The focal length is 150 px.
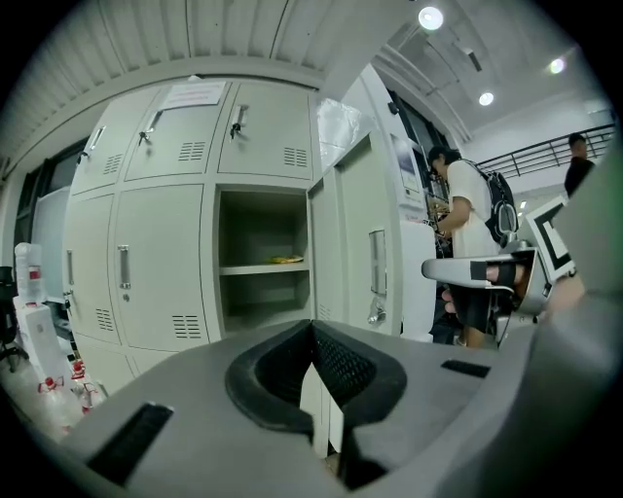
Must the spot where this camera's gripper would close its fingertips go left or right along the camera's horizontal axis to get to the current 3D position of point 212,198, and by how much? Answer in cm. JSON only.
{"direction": "left", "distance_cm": 24.3}

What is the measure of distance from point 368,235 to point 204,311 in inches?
14.88

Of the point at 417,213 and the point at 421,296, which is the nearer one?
the point at 421,296

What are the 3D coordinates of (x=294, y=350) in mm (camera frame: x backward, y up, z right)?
(-83, -66, -11)

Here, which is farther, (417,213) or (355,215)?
(417,213)

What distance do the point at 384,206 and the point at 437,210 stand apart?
190.1cm

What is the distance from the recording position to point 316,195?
1.232 feet

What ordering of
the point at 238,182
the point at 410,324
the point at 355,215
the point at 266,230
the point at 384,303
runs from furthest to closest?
the point at 266,230
the point at 410,324
the point at 238,182
the point at 355,215
the point at 384,303

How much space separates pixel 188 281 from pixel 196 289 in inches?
1.00

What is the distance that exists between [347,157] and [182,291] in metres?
0.45

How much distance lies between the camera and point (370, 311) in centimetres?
19.0

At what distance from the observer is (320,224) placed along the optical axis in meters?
0.36

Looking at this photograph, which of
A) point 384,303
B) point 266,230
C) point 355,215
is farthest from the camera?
point 266,230

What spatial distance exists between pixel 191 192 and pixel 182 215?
61 millimetres

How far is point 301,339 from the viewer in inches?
3.60

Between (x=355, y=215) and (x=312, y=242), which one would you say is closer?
(x=355, y=215)

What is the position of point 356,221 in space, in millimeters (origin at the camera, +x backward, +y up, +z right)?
(-237, 46, 76)

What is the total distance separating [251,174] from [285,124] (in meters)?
0.22

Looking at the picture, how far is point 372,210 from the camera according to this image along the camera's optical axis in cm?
20.2

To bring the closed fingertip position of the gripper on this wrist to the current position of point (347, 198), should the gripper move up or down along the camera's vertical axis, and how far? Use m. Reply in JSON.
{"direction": "up", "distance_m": 0.146}

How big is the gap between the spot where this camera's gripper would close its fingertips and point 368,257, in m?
0.14

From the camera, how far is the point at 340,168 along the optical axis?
0.882 ft

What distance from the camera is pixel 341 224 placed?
26.5cm

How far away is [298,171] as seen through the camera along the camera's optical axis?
0.39 meters

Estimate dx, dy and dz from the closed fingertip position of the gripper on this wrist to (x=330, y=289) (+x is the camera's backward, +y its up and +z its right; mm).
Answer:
(-214, -38, 36)

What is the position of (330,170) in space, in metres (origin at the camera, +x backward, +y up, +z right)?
(-0.281, 0.161, 0.040)

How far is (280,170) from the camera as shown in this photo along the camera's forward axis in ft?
1.21
